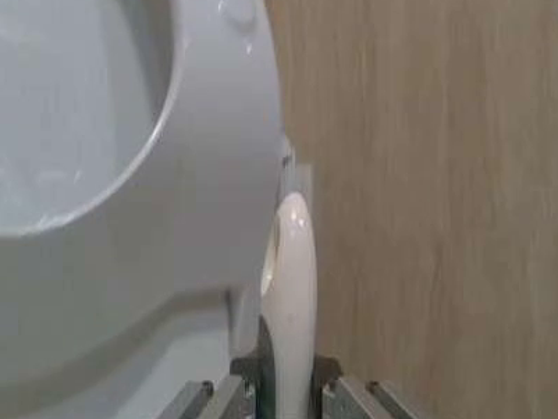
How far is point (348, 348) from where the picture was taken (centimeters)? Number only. 64.0
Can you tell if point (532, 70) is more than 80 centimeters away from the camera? no
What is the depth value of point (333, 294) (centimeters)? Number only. 66.0
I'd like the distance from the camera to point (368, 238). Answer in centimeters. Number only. 61.8
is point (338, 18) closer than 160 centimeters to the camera yes
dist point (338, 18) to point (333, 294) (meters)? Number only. 0.299
